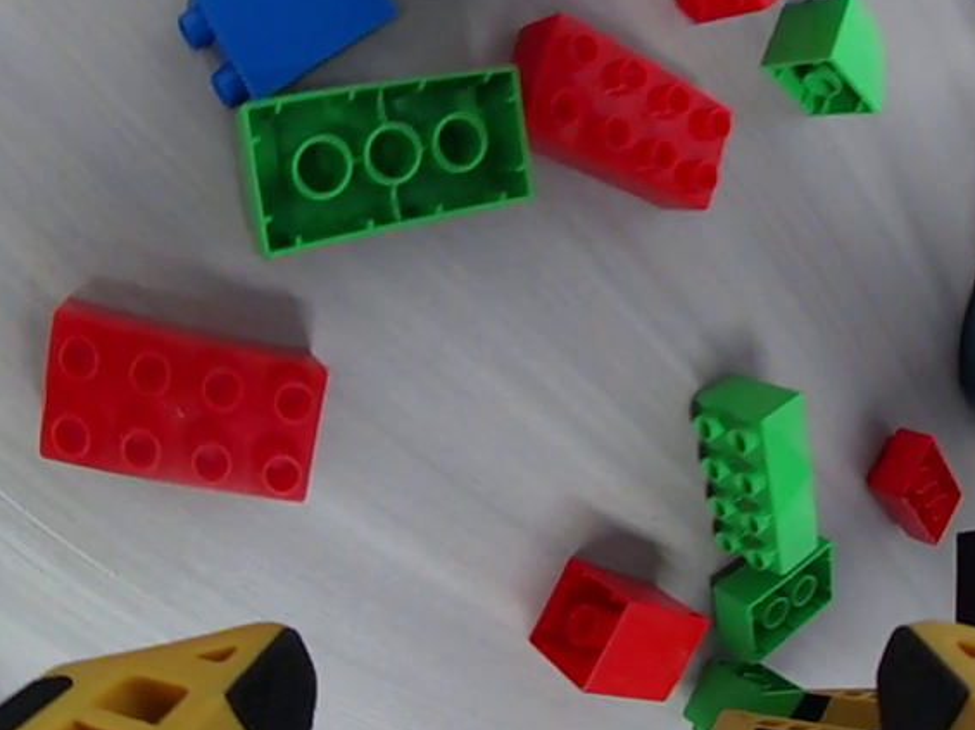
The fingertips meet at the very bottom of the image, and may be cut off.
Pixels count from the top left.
1. Relative to the hand, does the green brick at (x=356, y=161) fall on the left or right?
left
2. Compute the distance along the gripper's forward axis from the finger tips to the green brick at (x=356, y=161). (Unit: millimetres)
approx. 90 millimetres
3. Say whether I should move up or down, in my camera's view, to point at the green brick at (x=356, y=161).
up
